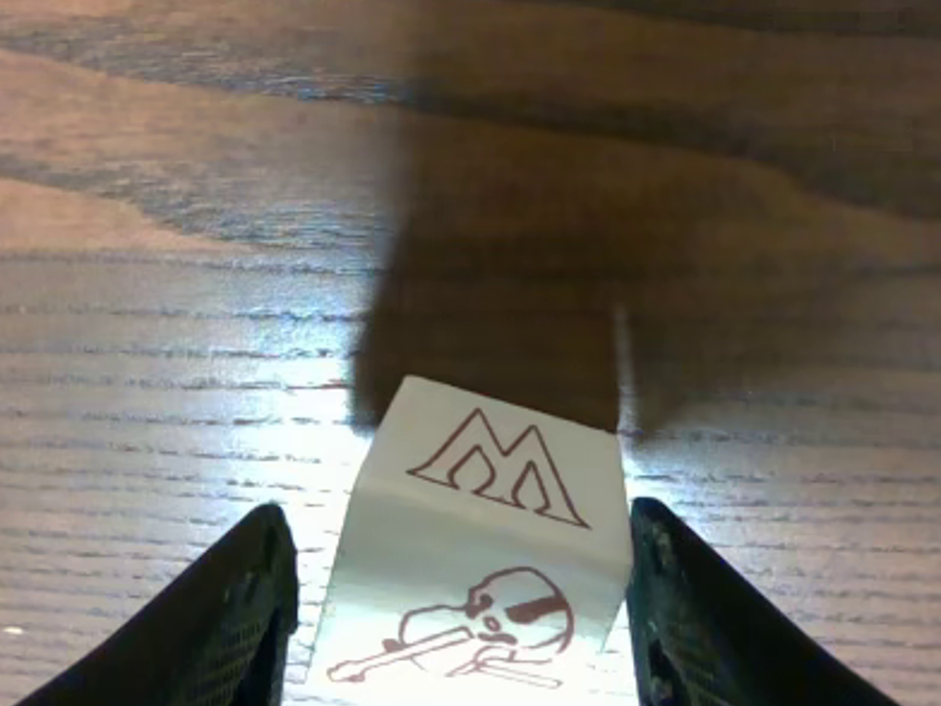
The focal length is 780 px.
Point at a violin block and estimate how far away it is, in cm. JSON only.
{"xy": [486, 541], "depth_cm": 8.0}
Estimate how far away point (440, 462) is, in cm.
8.7
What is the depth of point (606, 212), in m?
0.10
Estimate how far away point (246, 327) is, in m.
0.11
